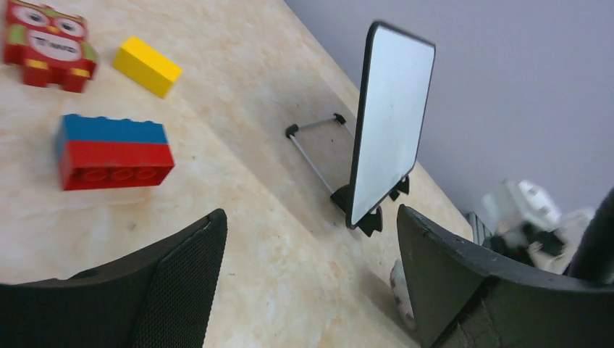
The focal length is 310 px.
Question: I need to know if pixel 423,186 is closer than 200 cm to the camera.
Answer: Yes.

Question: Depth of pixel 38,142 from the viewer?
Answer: 20.7 cm.

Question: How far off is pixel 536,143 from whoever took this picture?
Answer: 65.8 cm.

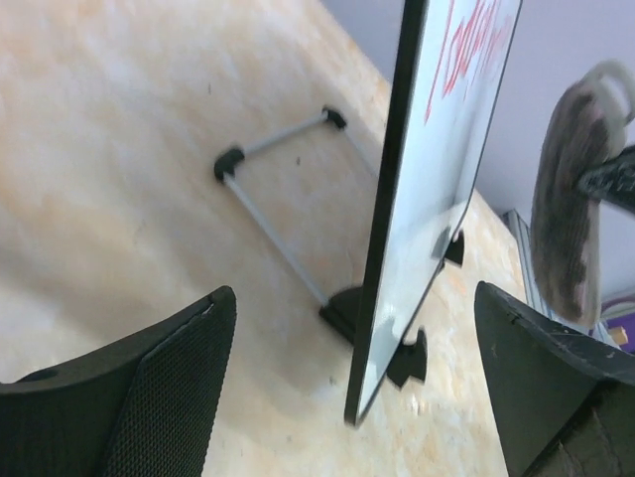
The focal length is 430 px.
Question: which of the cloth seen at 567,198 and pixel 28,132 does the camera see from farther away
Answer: The cloth seen at 567,198.

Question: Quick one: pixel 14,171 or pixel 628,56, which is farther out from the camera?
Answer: Pixel 628,56.

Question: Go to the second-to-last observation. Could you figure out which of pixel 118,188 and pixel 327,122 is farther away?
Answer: Pixel 327,122.

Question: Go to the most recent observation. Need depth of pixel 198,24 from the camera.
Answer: 28.7 cm.

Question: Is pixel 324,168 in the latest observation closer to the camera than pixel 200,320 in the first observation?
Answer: No.

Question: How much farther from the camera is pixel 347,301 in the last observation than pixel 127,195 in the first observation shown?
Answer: 3.7 cm.

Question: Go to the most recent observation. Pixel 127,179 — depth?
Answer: 20.3 cm.

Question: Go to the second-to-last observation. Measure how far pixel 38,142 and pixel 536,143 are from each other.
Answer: 80.2 cm.

